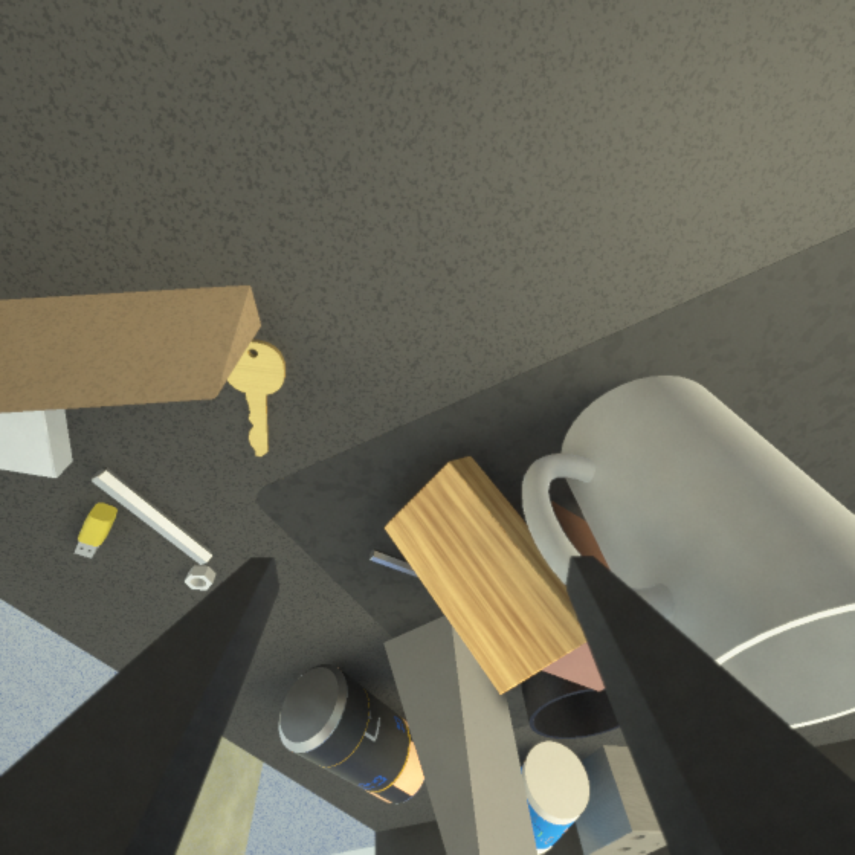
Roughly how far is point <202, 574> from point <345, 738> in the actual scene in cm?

14.6 cm

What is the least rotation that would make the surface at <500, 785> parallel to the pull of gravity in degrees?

0 degrees

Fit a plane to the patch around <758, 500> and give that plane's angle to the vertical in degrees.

0 degrees

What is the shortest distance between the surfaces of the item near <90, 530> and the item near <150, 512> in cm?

0.9 cm

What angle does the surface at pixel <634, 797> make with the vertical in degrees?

0 degrees

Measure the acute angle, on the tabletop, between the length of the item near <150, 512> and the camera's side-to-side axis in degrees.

64 degrees

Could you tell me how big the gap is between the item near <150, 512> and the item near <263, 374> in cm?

6.2 cm

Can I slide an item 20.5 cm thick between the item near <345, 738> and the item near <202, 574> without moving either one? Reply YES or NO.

NO

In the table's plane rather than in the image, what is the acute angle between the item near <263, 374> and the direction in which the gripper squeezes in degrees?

80 degrees

